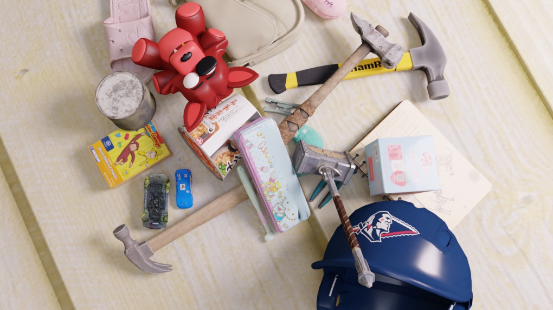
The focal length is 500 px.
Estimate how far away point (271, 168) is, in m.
0.85
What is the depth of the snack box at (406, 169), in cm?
84.6
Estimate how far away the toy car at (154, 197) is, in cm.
92.1
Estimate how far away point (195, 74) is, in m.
0.81
